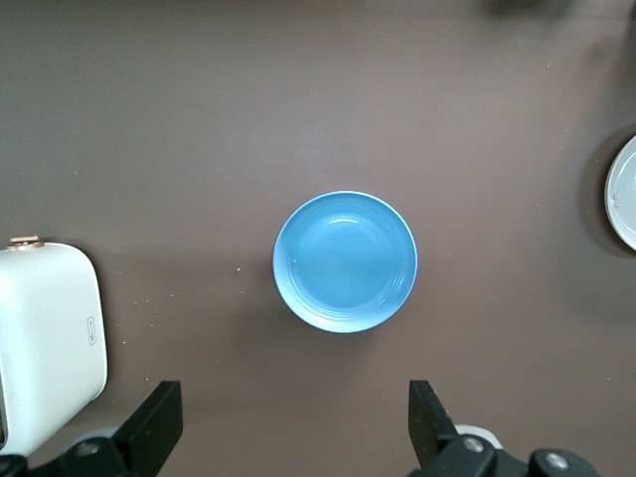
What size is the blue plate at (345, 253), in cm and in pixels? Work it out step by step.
Actual size ≈ 19.7 cm
Opposite edges: (273, 262), (416, 262)
Apparent size = 416 - 273 = 143 px
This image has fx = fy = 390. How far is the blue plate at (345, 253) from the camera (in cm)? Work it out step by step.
Distance from the camera = focal length · actual size / apparent size = 390 · 19.7 / 143 = 53.7 cm
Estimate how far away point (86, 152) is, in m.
0.522
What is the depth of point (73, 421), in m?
0.567
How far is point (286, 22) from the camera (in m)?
0.512
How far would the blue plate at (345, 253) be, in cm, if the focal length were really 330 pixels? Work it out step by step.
Distance from the camera = focal length · actual size / apparent size = 330 · 19.7 / 143 = 45.5 cm
